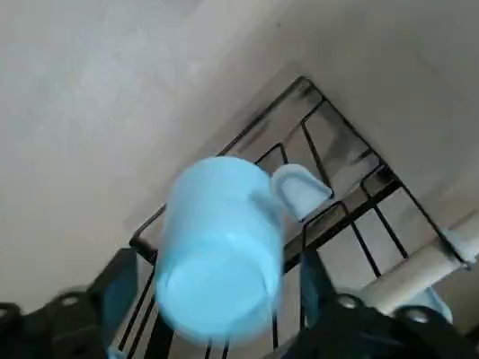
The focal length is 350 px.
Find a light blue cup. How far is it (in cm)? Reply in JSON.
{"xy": [219, 241], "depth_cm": 14.5}
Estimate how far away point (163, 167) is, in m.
0.320
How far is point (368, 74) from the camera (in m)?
0.292
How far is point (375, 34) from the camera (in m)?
0.282
